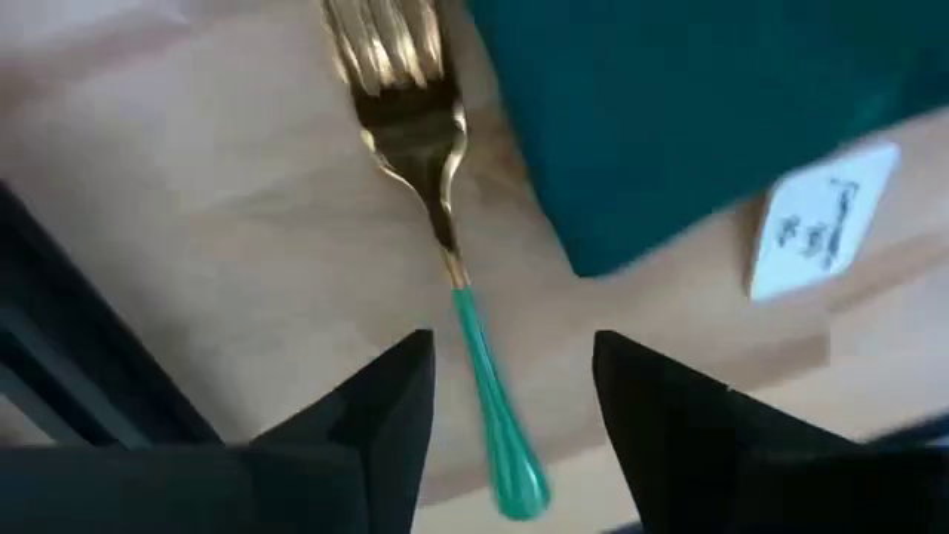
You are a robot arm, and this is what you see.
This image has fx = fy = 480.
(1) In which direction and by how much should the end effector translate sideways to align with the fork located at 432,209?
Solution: 2.3 centimeters left
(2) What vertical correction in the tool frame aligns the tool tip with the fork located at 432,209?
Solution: 2.5 centimeters up
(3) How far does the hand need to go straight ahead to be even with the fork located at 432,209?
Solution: 3.7 centimeters
